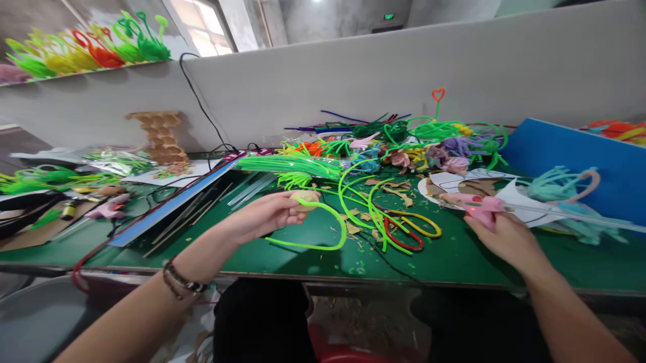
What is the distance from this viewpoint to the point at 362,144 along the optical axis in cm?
47.9

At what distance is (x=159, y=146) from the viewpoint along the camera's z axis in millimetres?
660

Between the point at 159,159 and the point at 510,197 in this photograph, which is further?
the point at 159,159

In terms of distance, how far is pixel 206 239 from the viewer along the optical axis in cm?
17.2

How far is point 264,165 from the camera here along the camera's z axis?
0.48 m

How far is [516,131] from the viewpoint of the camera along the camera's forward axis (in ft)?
1.51

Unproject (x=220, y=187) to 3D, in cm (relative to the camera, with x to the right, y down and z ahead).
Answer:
(-32.6, 3.1, 53.3)

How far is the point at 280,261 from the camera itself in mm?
296

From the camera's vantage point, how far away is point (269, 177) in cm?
52.7

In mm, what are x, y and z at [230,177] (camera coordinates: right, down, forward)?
(-307, -13, 561)

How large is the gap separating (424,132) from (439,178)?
6.62 inches

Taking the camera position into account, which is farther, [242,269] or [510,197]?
[510,197]

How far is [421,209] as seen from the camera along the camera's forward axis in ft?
1.20

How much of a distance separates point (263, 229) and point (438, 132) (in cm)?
49.9

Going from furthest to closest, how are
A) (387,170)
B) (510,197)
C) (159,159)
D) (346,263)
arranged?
(159,159)
(387,170)
(510,197)
(346,263)

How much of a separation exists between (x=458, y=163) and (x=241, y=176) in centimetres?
66.0

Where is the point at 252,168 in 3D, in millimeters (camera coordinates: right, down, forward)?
(-195, -51, 480)

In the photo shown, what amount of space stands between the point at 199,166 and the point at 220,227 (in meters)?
0.66

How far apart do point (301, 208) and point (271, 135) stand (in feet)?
1.85

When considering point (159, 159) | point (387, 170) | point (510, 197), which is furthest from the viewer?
point (159, 159)

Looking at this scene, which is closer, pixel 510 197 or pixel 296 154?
pixel 510 197

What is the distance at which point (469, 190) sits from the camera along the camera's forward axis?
1.274 ft

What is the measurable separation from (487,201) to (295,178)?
39.7 centimetres
